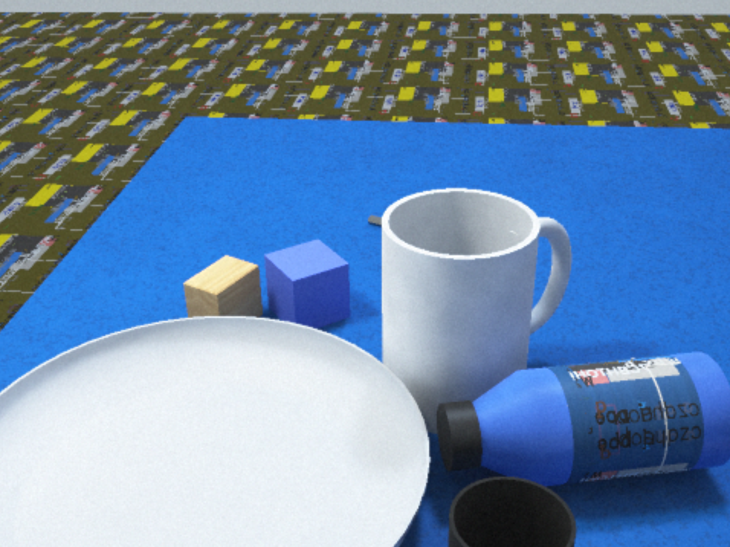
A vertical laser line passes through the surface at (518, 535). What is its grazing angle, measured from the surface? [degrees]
2°
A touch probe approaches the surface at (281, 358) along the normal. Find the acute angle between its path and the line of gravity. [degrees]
35°
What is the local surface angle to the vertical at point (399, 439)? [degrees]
51°
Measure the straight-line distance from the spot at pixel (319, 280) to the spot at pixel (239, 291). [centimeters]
5 cm
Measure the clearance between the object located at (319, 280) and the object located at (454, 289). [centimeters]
5 cm
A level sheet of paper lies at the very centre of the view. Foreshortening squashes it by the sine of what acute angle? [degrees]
30°
